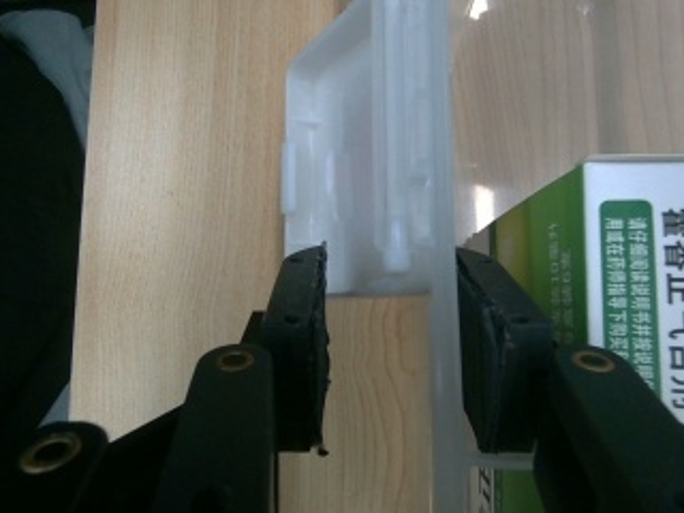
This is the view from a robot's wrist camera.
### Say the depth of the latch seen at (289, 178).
110 mm.

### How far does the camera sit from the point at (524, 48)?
182 mm.

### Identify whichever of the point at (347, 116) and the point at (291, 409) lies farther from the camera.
The point at (347, 116).

